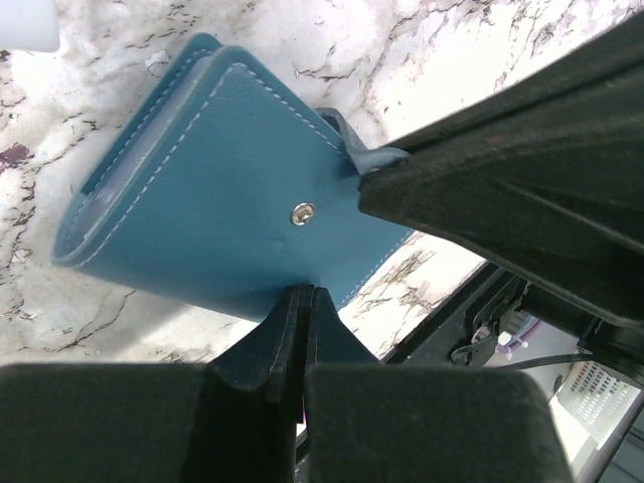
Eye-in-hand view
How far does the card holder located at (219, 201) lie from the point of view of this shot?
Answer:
4.1 in
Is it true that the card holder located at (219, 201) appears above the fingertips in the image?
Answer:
yes
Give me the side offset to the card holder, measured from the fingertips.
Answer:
0.8 in left
